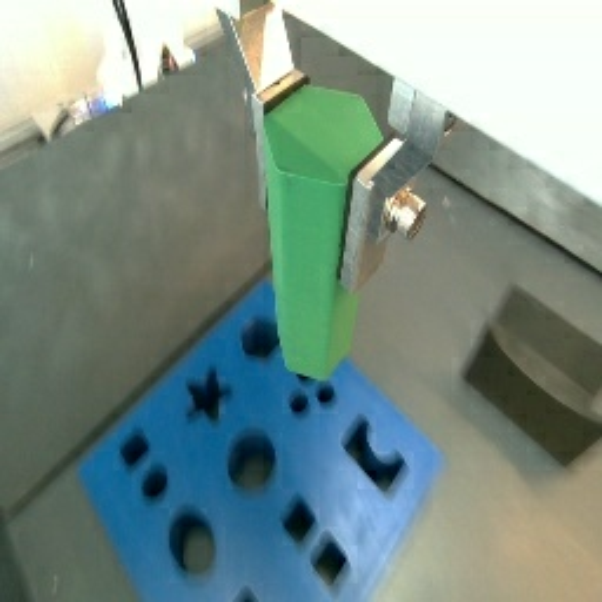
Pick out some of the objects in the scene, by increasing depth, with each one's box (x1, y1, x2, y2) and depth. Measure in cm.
1. blue shape sorting board: [80, 282, 440, 602]; 35.2 cm
2. gray block: [466, 289, 602, 466]; 38.1 cm

